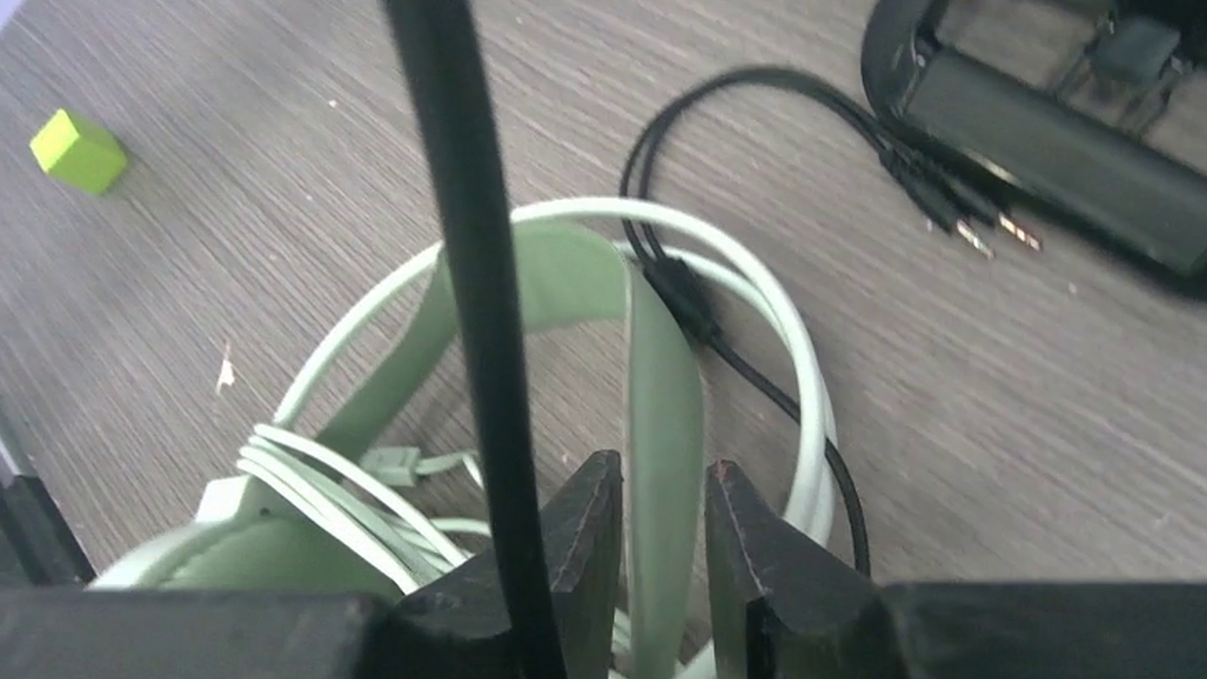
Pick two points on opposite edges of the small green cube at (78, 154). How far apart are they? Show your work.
Real size ≈ 3.2 cm
Opposite edges: (64, 181), (95, 123)
Apparent size = sqrt((95 - 64)^2 + (181 - 123)^2) = 66 px
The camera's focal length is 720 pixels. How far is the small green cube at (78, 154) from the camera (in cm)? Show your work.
Distance from the camera = focal length * real size / apparent size = 720 * 3.2 / 66 = 34.9 cm
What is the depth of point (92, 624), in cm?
3.4
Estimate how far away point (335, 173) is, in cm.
30.8
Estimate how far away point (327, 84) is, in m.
0.32
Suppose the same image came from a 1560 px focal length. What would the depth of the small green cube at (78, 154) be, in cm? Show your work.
Distance from the camera = focal length * real size / apparent size = 1560 * 3.2 / 66 = 75.6 cm
